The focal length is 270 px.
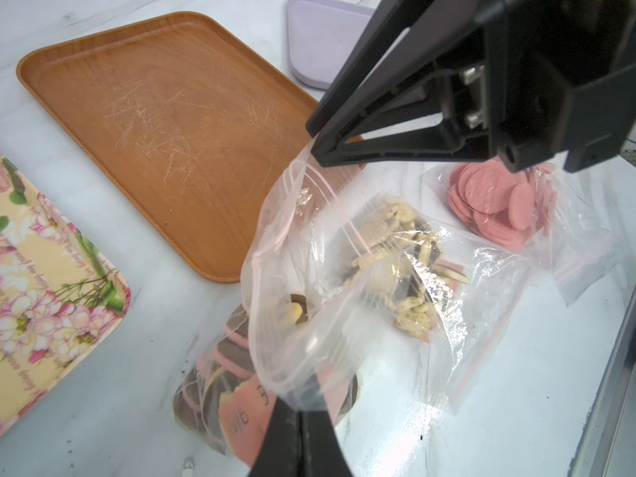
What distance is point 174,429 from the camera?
0.512 ft

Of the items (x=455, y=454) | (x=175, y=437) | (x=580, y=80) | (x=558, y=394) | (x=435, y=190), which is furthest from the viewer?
(x=435, y=190)

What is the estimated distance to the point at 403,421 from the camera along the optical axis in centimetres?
19.3

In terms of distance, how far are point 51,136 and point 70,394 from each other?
202mm

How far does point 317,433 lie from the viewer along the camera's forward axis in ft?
0.220

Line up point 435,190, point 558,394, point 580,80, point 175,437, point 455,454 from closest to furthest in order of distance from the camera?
point 580,80
point 175,437
point 455,454
point 558,394
point 435,190

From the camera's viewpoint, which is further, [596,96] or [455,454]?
[455,454]

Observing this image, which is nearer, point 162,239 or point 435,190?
point 162,239

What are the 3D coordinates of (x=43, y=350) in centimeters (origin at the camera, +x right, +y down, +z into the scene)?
(-16.7, 6.4, 15.3)

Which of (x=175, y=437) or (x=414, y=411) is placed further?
(x=414, y=411)

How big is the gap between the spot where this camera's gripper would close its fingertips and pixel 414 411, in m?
0.142

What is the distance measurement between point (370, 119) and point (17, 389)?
23.1cm

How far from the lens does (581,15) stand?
72 millimetres

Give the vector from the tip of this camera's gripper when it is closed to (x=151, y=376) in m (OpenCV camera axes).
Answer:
(-0.099, 0.033, 0.068)

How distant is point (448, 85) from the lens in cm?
9.8

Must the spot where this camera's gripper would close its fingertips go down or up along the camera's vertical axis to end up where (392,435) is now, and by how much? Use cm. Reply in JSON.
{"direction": "down", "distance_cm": 7.6}

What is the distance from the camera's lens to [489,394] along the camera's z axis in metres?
0.219

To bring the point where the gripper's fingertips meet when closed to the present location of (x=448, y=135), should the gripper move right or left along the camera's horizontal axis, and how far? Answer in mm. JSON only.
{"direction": "right", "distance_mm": 61}

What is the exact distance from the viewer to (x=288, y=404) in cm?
7.6

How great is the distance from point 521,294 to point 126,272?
1.136 feet

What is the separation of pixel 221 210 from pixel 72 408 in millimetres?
151

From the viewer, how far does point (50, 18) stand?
0.281m

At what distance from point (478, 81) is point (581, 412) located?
27.9cm

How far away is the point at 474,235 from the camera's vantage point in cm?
28.7

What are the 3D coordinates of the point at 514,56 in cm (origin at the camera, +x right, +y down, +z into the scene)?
(6.0, -5.3, 8.6)

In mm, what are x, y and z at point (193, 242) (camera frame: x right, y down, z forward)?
(-99, 3, 207)

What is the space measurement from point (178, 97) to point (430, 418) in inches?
13.85
